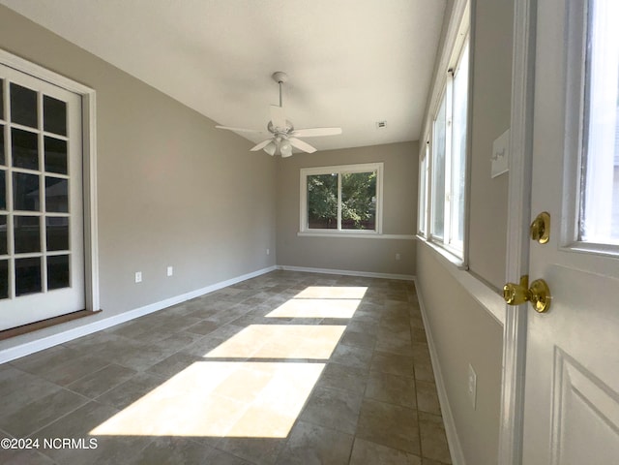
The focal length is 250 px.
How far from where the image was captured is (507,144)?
0.71 m

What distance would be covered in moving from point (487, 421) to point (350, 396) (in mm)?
904

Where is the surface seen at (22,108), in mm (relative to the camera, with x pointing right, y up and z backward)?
(-2338, 1005, -2031)

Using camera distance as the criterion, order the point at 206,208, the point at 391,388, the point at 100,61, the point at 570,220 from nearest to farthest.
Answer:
the point at 570,220
the point at 391,388
the point at 100,61
the point at 206,208

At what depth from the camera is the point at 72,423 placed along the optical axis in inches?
52.4

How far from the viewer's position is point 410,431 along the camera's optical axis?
131 cm

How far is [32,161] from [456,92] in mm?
3371

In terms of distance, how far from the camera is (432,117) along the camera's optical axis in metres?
2.61

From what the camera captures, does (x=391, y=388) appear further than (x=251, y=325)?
No

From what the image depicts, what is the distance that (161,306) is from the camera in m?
3.10

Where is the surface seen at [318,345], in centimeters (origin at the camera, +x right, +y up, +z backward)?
(8, -100, -221)

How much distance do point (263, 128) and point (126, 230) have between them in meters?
2.51

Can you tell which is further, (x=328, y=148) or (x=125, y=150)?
(x=328, y=148)

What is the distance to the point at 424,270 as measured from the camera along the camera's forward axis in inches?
125

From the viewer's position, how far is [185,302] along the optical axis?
131 inches

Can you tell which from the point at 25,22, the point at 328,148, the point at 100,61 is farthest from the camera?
the point at 328,148

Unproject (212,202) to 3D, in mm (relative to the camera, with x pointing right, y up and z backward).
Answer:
(-1506, 457, -3859)

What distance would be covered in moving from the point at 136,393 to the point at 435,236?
2697mm

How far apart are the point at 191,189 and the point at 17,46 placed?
1.88m

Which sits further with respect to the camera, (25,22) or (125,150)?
(125,150)

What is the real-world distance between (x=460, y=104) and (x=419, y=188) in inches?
112

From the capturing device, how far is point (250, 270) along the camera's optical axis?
15.7ft

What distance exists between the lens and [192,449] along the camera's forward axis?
1.20 metres
